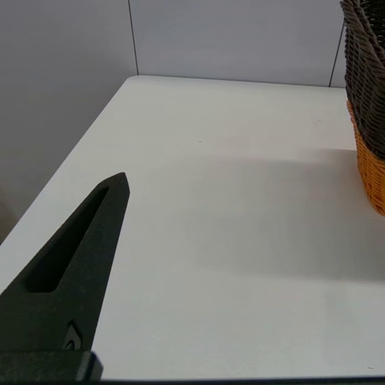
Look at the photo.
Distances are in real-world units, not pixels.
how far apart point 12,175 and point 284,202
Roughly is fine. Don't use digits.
eight hundred five millimetres
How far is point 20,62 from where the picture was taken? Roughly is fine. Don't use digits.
seven hundred fifty-two millimetres
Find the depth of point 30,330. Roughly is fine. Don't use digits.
sixty-nine millimetres
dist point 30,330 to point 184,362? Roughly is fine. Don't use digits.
two hundred thirty millimetres
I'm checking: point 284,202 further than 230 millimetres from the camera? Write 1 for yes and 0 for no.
1
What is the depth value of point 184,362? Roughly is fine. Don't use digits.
two hundred seventy-one millimetres
